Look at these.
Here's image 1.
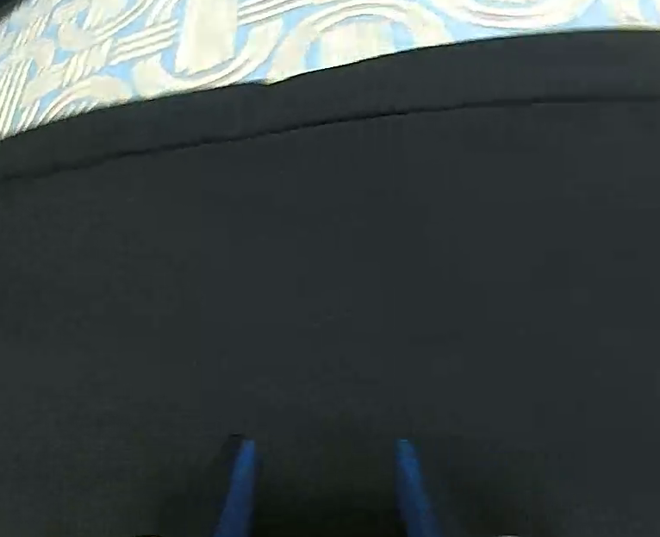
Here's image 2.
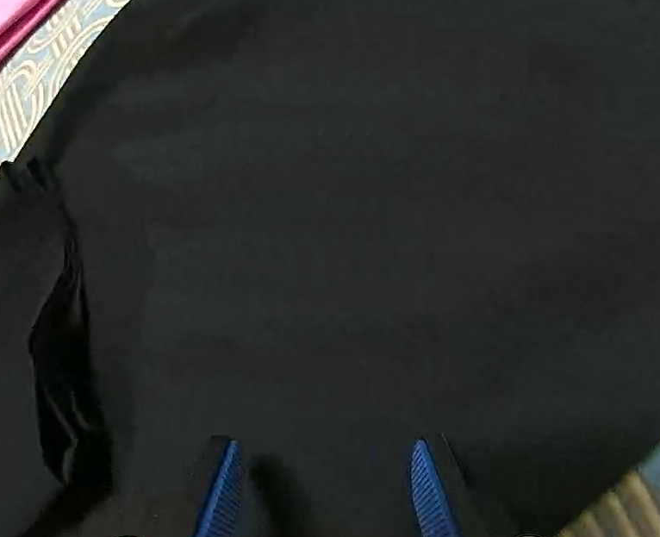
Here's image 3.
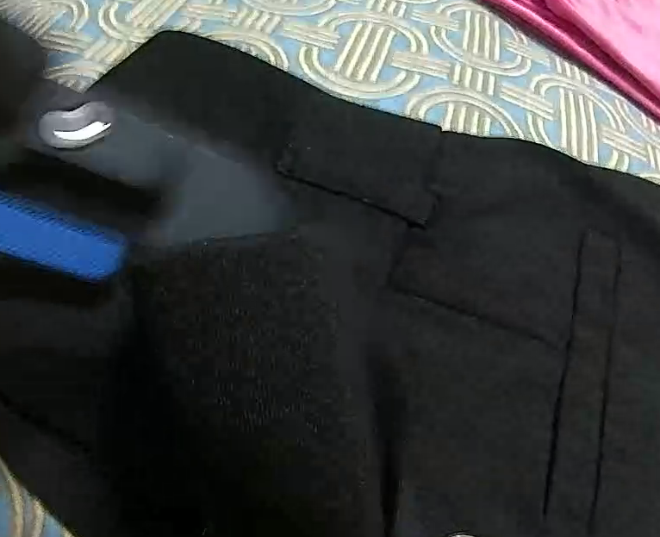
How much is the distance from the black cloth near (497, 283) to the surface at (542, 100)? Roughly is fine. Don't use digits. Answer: fifteen centimetres
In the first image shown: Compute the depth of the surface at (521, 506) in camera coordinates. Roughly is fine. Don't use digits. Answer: eleven centimetres
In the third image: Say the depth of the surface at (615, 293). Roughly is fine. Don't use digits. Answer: twenty centimetres
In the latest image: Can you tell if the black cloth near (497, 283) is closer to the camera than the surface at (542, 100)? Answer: yes
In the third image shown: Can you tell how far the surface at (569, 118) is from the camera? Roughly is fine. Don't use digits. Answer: twenty-eight centimetres
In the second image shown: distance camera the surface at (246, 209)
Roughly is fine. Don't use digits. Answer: sixteen centimetres
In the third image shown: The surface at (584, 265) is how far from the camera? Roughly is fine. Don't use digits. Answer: twenty centimetres
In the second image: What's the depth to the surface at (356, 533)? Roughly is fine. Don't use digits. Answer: twelve centimetres
